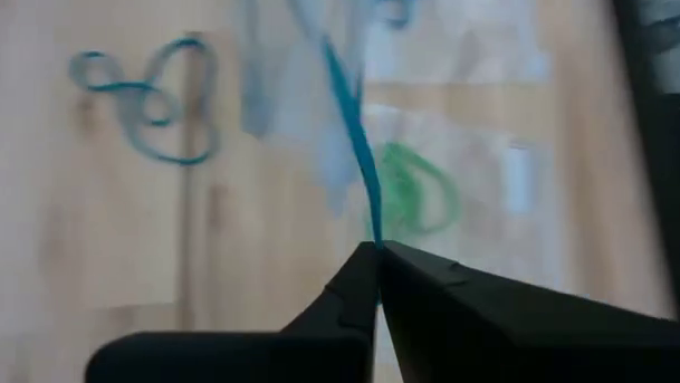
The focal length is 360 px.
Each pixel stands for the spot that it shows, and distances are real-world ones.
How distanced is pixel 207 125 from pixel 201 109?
1.0 cm

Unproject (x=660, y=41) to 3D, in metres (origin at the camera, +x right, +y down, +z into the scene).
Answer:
(0.282, -0.132, 0.315)

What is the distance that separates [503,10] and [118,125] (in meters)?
0.297

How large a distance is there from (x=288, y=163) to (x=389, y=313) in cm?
14.8

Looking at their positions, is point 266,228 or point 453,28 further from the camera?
point 453,28

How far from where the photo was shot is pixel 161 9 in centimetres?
22.4

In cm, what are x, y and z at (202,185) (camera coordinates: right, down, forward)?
(-8.0, -0.3, 21.0)

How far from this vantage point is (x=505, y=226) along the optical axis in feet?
0.837

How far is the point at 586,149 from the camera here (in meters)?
0.290

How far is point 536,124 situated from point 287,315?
0.234 meters

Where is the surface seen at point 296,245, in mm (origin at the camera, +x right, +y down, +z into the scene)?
(-26, 32, 216)

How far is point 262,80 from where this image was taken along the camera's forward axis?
9.11 inches

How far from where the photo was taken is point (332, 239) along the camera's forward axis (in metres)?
0.222

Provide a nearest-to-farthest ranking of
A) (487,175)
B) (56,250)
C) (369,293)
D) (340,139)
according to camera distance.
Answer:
(369,293) → (56,250) → (340,139) → (487,175)

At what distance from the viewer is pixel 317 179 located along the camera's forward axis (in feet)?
0.747

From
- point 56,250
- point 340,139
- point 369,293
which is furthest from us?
point 340,139

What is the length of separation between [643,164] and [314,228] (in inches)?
11.35

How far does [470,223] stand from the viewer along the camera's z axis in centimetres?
24.8

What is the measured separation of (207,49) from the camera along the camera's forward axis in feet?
0.742

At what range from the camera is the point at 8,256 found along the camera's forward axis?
18.0cm

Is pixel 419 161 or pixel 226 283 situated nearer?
pixel 226 283

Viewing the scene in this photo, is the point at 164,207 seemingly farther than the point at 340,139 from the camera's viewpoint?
No

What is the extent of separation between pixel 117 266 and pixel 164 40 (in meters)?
0.136
